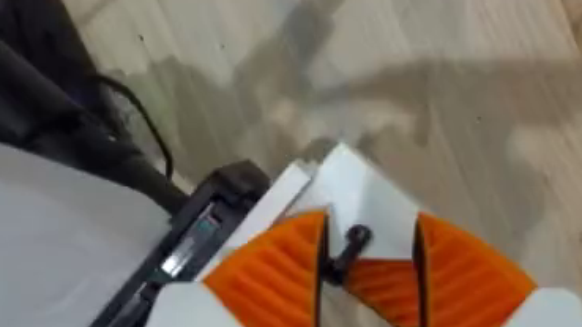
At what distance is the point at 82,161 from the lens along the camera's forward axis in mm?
188

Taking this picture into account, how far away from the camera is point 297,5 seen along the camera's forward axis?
34.4cm

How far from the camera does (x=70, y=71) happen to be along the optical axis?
362 millimetres

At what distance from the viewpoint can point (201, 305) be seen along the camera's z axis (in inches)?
5.22

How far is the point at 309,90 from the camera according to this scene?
349 millimetres

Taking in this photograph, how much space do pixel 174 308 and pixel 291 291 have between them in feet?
0.087

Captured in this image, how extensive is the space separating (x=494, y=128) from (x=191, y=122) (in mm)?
184

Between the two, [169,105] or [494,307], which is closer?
[494,307]

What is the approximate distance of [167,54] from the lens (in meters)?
0.368

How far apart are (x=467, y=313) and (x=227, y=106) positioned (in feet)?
0.851

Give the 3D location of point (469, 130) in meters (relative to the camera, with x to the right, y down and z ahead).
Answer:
(0.104, -0.020, 0.329)

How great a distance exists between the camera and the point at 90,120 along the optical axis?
208mm

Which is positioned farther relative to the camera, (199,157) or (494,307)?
(199,157)

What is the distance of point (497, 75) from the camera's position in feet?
1.054

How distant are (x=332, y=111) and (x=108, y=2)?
15.2 cm

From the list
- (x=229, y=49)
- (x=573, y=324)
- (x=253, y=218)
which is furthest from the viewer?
(x=229, y=49)

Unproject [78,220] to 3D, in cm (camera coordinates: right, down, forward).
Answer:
(-5.5, 1.5, 15.6)

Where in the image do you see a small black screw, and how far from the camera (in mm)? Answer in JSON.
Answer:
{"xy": [347, 248], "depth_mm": 186}
